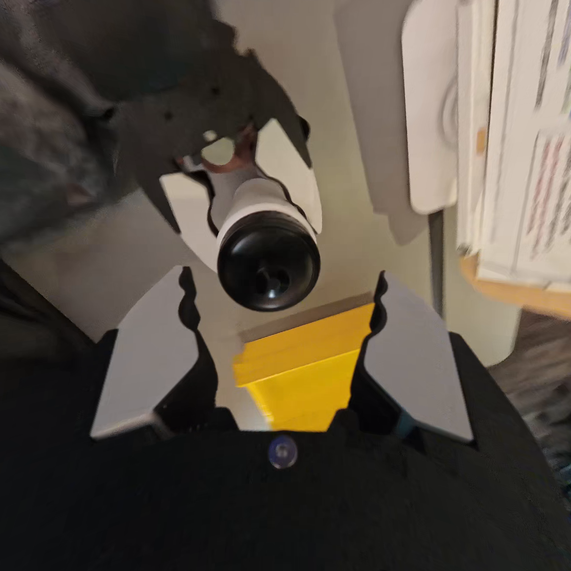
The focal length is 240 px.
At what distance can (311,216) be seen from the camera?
0.637 ft

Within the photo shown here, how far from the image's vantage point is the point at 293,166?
0.169 meters

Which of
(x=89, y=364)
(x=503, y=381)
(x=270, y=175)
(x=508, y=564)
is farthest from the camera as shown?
(x=503, y=381)

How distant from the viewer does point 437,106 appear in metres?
0.291

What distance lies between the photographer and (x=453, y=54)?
0.267 m

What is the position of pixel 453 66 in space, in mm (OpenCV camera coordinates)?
(191, -249, 272)

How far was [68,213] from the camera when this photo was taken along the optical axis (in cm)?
29.0

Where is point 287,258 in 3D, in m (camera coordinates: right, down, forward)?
(0.001, -0.016, 0.141)

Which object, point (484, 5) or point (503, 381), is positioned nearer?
point (484, 5)

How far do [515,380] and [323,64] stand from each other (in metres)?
2.543

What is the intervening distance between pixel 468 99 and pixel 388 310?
0.194 m

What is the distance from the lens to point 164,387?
0.065 metres

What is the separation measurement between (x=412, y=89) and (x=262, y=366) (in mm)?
412

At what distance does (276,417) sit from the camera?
503 millimetres

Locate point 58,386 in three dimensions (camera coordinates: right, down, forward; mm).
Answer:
(-349, 155, 368)

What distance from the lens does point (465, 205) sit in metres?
0.221

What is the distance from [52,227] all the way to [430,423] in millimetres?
419

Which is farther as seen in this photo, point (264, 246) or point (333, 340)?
point (333, 340)

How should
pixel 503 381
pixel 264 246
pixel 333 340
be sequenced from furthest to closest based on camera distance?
pixel 503 381 > pixel 333 340 > pixel 264 246

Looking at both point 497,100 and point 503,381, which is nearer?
point 497,100

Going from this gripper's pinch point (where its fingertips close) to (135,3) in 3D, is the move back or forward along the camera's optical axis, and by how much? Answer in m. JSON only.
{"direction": "back", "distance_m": 0.084}

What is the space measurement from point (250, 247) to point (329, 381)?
47.0cm

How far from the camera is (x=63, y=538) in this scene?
0.039 meters

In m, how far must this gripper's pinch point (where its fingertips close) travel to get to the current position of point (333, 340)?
0.263

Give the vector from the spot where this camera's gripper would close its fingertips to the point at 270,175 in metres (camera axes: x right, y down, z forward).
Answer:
(-0.010, -0.067, 0.026)

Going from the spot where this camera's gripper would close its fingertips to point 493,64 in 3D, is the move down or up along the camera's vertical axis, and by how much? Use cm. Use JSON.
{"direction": "up", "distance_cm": 14.7}

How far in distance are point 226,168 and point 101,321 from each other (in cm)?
34.2
